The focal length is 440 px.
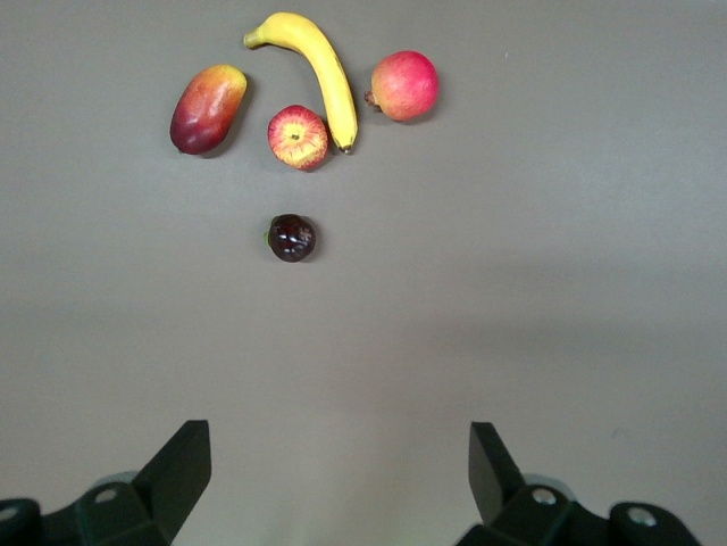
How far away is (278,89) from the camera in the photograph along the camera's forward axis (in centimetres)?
56.9

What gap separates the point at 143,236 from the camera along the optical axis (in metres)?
0.606

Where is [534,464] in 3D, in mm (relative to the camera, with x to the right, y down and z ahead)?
(239, 267, 625)

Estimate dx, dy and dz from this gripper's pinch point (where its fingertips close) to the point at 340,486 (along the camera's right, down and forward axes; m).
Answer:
(-0.029, 0.245, 0.483)

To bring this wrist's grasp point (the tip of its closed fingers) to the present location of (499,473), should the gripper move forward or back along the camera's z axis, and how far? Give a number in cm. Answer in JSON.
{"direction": "back", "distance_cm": 4.8}

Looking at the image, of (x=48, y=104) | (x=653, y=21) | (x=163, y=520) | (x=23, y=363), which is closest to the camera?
(x=163, y=520)

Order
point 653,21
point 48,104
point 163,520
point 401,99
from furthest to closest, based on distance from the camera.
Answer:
point 48,104, point 653,21, point 401,99, point 163,520

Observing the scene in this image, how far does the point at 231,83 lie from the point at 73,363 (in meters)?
0.461

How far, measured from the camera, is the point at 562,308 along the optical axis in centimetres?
58.9

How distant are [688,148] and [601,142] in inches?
4.29

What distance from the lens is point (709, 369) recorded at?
590 mm

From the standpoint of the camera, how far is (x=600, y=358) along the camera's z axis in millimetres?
596

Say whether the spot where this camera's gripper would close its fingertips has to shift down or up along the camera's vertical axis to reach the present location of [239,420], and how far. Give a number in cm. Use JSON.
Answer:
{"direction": "down", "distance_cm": 14.5}

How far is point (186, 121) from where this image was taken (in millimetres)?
526

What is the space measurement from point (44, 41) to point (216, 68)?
0.252m

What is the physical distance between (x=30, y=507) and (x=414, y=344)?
529 millimetres

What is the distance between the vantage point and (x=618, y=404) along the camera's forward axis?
605mm

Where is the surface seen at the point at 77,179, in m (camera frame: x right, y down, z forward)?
(-0.396, -0.135, 0.598)

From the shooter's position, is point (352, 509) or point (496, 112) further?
point (352, 509)

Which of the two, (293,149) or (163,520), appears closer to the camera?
(163,520)

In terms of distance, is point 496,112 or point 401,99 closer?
point 401,99

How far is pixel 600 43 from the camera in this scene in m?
0.538

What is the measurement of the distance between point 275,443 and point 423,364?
246 mm

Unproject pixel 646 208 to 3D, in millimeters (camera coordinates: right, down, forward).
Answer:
(361, -89, 564)

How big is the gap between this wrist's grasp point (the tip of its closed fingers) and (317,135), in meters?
0.421

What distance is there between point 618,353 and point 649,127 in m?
0.295

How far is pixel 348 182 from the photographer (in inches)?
22.90
